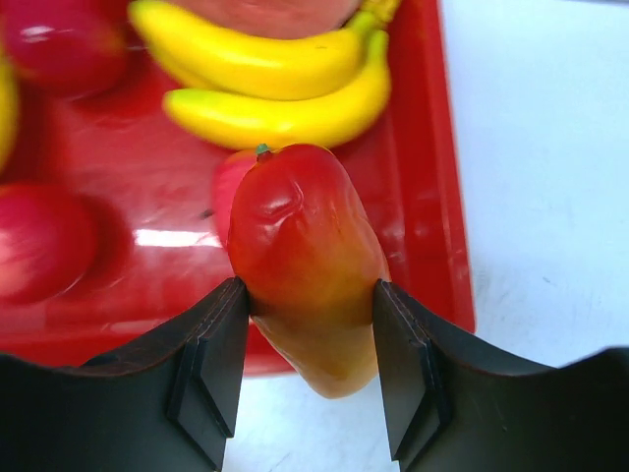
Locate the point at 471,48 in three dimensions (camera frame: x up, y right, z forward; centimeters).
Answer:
(15.7, 13.4, 32.5)

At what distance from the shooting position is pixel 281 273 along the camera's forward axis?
0.125 m

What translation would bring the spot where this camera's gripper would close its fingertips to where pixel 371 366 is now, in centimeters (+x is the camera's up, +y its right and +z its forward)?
(-3.5, 2.7, 0.9)

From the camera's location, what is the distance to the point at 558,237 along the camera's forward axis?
0.313 metres

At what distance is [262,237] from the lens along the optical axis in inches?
4.88

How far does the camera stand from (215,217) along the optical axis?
241 mm

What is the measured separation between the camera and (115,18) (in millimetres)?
267

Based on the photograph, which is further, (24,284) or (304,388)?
(304,388)

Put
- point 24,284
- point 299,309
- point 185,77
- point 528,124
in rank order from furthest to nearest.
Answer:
1. point 528,124
2. point 185,77
3. point 24,284
4. point 299,309

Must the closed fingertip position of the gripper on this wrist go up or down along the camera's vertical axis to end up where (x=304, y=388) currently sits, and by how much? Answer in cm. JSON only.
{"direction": "down", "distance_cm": 10.0}

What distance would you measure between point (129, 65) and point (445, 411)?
336 millimetres

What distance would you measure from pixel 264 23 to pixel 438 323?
236mm

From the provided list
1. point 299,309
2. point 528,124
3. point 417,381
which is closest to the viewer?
point 417,381

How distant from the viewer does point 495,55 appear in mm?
325

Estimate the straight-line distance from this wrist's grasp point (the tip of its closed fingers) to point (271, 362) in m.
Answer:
0.096

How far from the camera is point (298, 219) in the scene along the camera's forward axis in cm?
12.1

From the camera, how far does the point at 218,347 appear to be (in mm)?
99

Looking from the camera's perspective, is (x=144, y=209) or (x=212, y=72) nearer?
(x=212, y=72)

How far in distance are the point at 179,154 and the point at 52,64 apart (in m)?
0.097

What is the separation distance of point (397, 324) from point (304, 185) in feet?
0.169

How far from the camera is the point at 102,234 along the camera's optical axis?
0.298 meters

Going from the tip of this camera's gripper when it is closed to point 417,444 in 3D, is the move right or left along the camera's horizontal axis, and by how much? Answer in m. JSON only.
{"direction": "right", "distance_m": 0.027}

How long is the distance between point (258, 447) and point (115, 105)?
0.949 ft

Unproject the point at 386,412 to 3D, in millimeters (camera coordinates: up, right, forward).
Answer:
(-57, 24, 123)

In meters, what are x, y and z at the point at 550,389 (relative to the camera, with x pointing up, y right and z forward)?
(-0.017, 0.027, 0.043)

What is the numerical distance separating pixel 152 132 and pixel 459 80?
0.255 m
